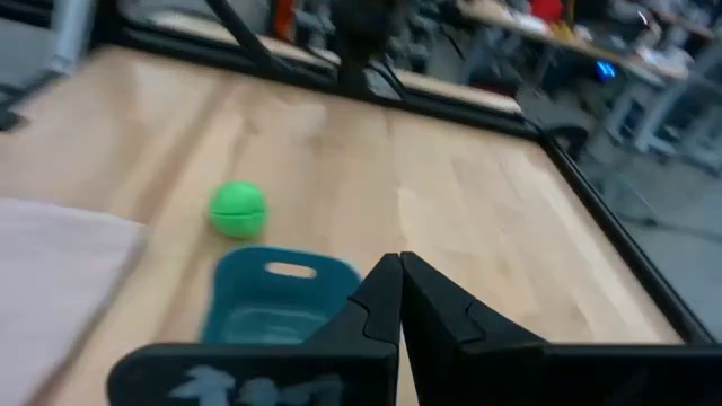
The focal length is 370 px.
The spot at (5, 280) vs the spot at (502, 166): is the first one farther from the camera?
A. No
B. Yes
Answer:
A.
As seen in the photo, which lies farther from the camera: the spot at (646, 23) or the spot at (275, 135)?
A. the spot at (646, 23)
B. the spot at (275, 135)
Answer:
A.
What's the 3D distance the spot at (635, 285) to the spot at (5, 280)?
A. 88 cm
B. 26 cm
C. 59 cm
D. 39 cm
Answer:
C.
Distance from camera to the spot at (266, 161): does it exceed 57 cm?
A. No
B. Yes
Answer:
A.
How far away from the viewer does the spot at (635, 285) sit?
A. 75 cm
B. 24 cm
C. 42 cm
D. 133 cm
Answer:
C.
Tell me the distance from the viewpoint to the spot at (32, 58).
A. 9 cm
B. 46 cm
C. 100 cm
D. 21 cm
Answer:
B.
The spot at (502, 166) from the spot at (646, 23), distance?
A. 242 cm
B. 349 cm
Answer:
A.
